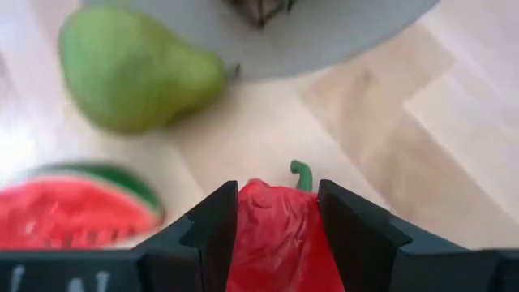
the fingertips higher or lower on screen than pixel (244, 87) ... lower
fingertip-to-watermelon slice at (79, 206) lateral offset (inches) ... 5.0 to the left
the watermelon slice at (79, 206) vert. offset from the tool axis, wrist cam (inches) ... 1.5 down
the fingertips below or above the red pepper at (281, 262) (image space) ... above
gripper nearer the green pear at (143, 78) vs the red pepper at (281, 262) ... red pepper
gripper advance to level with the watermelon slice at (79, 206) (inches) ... 1.9
